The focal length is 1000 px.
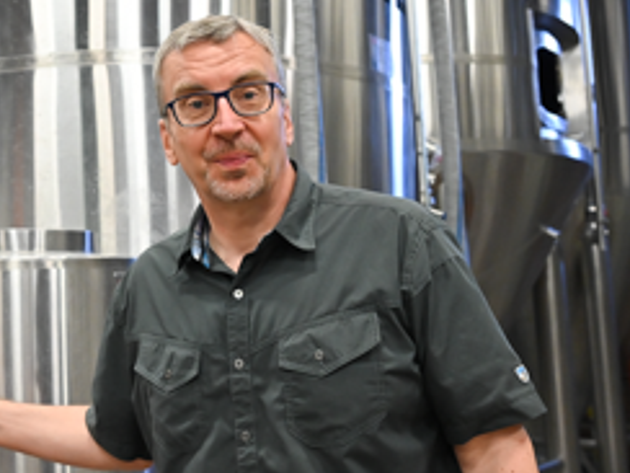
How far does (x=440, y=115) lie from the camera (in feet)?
9.55

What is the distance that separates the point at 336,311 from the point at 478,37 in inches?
123

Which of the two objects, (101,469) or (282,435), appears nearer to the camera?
(282,435)

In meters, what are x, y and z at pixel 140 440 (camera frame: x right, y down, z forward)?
(-0.29, 0.34, 1.65)

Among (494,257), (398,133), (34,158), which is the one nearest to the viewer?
(34,158)

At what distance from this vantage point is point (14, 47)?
2.56 metres

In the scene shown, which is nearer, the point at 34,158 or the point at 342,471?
the point at 342,471

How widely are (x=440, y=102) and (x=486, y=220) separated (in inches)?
62.2

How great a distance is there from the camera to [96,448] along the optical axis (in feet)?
5.43

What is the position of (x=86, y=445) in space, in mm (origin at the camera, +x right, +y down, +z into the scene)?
(-381, 351, 1657)

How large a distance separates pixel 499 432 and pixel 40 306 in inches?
35.2

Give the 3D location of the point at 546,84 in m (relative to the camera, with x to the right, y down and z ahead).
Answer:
(1.06, -0.72, 4.94)

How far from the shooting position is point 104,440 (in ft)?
5.37

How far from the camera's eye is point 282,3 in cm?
278

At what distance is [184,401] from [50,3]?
1476 mm

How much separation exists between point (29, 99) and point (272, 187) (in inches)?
51.1

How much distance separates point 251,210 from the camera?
149cm

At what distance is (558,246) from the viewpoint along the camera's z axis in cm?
519

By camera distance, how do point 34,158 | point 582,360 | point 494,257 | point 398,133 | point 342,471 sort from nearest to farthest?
1. point 342,471
2. point 34,158
3. point 398,133
4. point 494,257
5. point 582,360

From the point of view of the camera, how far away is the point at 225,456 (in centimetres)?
142

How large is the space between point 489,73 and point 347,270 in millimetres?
3069

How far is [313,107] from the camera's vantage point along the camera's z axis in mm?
2409
